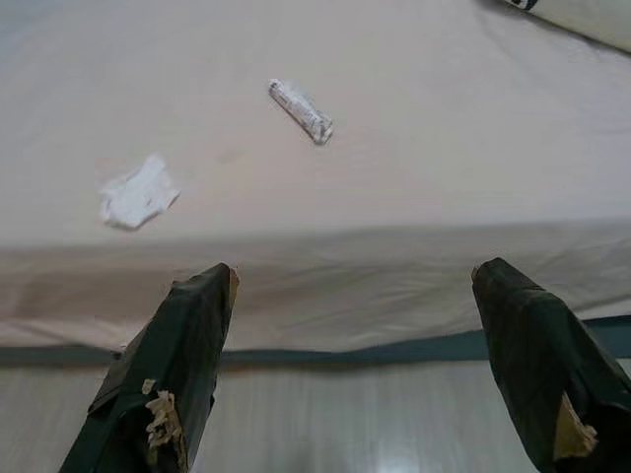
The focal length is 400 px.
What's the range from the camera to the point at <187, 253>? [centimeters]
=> 43.0cm.
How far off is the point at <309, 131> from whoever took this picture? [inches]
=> 19.0in.
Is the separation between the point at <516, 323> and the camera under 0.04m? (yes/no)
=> No.
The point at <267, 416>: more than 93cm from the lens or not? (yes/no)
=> No.
